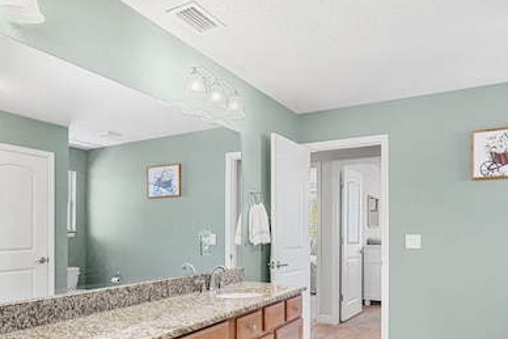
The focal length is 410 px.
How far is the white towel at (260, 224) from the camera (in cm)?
326.6
